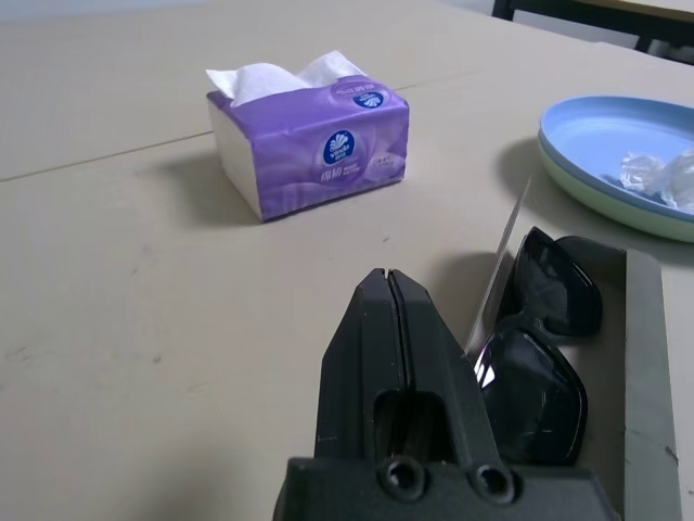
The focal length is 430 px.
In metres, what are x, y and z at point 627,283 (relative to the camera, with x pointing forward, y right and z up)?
(0.213, 0.141, -0.010)

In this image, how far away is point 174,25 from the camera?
684 millimetres

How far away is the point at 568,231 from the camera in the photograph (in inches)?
11.43

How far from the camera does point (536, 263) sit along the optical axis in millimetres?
225

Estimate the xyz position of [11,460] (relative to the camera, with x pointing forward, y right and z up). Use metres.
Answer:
(0.169, -0.134, -0.079)

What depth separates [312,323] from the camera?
0.225m

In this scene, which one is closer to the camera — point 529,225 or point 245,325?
point 245,325

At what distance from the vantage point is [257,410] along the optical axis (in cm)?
18.8

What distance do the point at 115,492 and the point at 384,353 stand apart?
139 mm

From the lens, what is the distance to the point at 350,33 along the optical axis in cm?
66.9

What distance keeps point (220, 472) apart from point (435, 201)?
227 millimetres

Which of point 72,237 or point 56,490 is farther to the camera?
point 72,237

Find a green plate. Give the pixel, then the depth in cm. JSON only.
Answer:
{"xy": [607, 202], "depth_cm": 28.2}

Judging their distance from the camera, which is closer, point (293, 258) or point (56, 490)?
point (56, 490)

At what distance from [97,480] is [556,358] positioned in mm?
194

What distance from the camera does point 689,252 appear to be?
0.911ft

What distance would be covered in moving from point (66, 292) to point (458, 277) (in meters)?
0.224

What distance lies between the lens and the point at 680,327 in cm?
22.9
